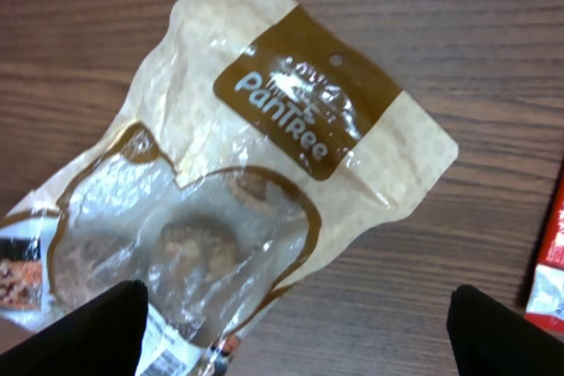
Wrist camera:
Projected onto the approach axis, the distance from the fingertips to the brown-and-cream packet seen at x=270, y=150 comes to 4 in.
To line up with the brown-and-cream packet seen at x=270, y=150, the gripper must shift left.
